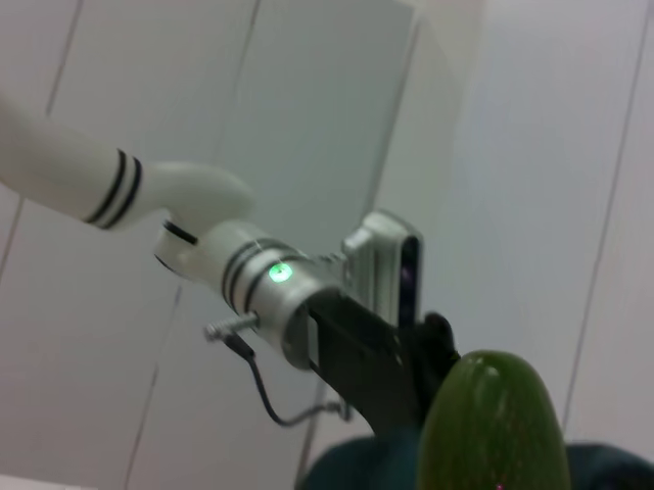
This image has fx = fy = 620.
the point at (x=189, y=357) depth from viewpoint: 1.3 metres
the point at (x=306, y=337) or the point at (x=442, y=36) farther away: the point at (x=442, y=36)
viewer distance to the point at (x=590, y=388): 0.6 metres
